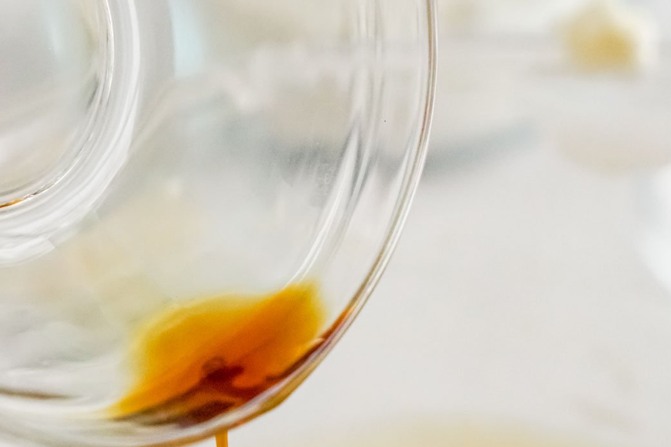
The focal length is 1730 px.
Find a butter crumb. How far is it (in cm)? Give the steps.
Pixel: (610, 38)
Edge pixels: (559, 32), (656, 42)
Apparent size = √((656 − 559)² + (42 − 32)²) = 98 px
Actual size ≈ 2.0 cm
Depth = focal length × actual size ÷ apparent size = 1730 × 2.0 ÷ 98 = 35.3 cm
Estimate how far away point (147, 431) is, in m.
0.264
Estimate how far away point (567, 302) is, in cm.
37.1
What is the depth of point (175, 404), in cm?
26.5
